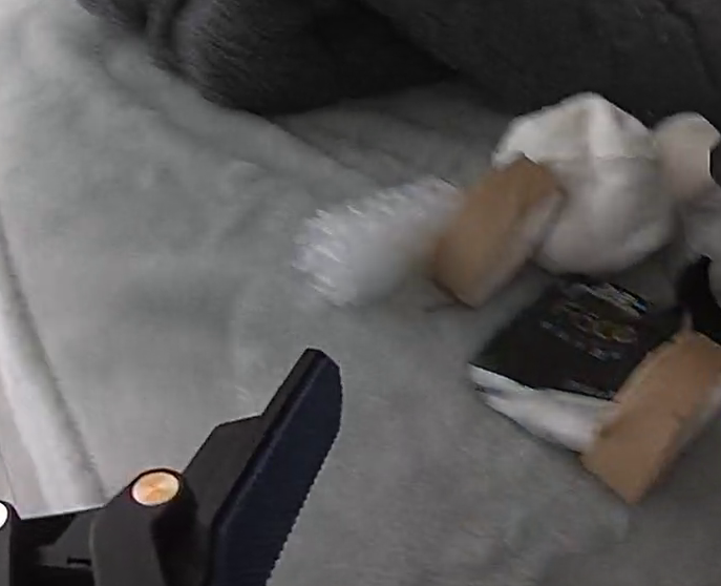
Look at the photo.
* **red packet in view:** No
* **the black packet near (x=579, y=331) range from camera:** 20.9 cm
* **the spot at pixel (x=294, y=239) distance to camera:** 25.9 cm
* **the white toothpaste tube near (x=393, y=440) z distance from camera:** No white toothpaste tube visible
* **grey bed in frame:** Yes
